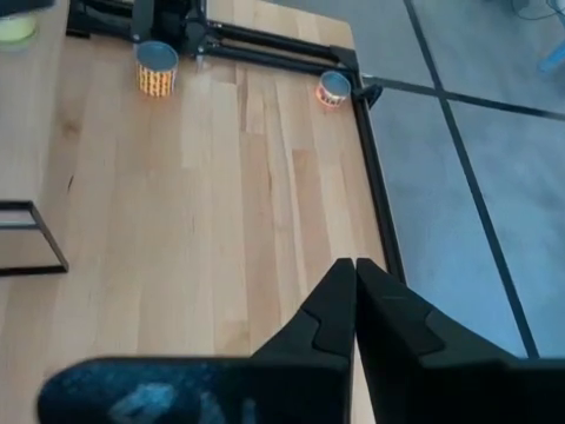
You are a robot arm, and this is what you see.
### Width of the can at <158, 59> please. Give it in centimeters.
about 6.0 centimetres

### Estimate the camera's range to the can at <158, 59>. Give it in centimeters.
about 60.1 centimetres

